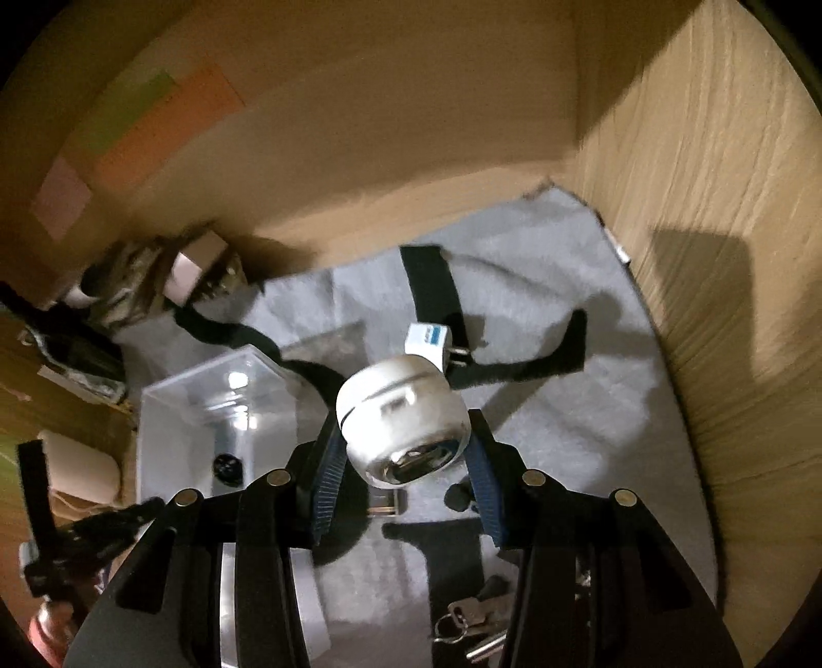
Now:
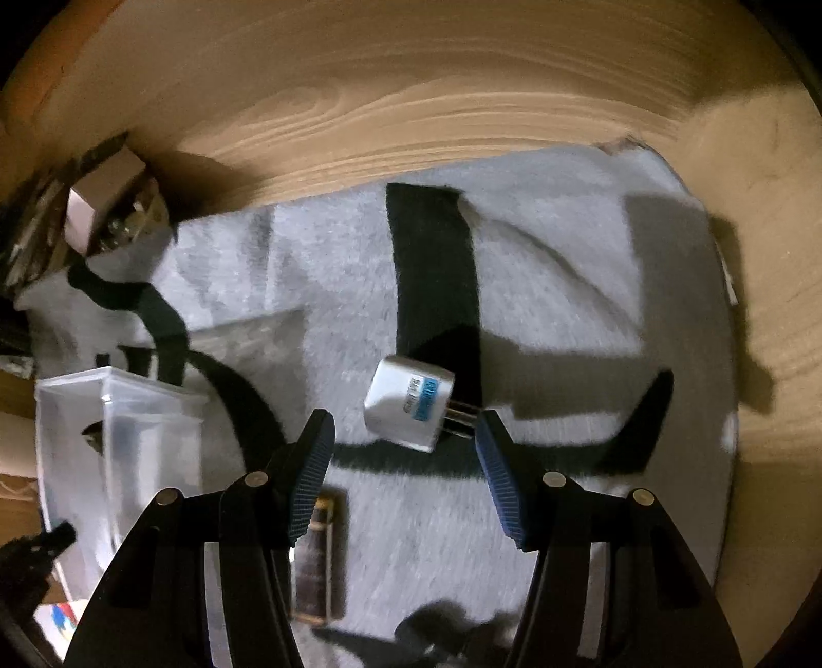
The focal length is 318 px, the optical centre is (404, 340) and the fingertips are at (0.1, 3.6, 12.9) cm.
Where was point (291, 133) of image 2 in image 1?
[333, 222]
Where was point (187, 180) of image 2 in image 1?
[260, 257]
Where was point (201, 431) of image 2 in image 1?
[296, 406]
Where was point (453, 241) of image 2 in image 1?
[440, 270]
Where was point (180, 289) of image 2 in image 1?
[270, 323]
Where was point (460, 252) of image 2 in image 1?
[444, 276]
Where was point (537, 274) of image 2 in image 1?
[489, 278]
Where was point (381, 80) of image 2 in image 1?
[385, 184]
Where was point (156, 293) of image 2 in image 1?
[250, 328]
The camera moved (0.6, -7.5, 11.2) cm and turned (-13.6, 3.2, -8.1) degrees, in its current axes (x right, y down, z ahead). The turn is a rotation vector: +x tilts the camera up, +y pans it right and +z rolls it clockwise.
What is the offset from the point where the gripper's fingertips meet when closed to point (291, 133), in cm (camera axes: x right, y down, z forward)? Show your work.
Same point in image 1: (333, 222)
Lens distortion: too large to triangulate
Depth ≈ 18.1 cm
Right of the camera ≈ -8.0 cm
Down from the camera ≈ -14.7 cm
Offset = (right, down, depth) - fingertips = (-8.0, -14.7, 18.1) - (0.1, 3.6, 12.9) = (-8.1, -18.3, 5.2) cm
If I closed now, would that point be between the fingertips? no
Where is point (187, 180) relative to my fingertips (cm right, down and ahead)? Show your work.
Same point in image 1: (260, 257)
Lens distortion: too large to triangulate
Depth ≈ 20.3 cm
Right of the camera ≈ -18.9 cm
Down from the camera ≈ -14.0 cm
Offset = (right, down, depth) - fingertips = (-18.9, -14.0, 20.3) - (0.1, 3.6, 12.9) = (-19.0, -17.6, 7.4) cm
If I closed now, would that point be between the fingertips? no
